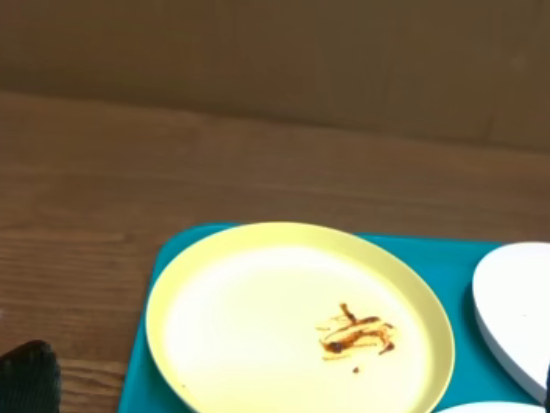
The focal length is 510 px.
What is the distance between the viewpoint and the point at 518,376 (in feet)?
0.994

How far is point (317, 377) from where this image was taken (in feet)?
0.962

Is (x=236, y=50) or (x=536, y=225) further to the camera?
(x=236, y=50)

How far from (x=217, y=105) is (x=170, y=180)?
17.5 centimetres

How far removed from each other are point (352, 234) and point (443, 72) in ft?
0.956

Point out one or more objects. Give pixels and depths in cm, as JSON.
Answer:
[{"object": "plain brown cardboard wall", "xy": [303, 16], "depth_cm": 55.1}]

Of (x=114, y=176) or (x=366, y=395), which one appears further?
(x=114, y=176)

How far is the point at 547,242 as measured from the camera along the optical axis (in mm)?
455

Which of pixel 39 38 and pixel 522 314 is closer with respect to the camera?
pixel 522 314

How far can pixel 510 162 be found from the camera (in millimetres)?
596

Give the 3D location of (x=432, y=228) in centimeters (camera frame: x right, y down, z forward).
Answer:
(14.3, 2.0, 45.1)

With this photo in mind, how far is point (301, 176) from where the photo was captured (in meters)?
0.506

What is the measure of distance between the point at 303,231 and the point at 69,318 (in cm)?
16.8

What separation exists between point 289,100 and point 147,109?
0.167m

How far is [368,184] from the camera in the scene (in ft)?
1.672

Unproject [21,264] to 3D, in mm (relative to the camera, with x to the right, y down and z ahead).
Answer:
(-173, 39, 356)

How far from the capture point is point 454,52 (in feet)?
1.870

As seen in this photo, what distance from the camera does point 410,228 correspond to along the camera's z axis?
0.448 meters
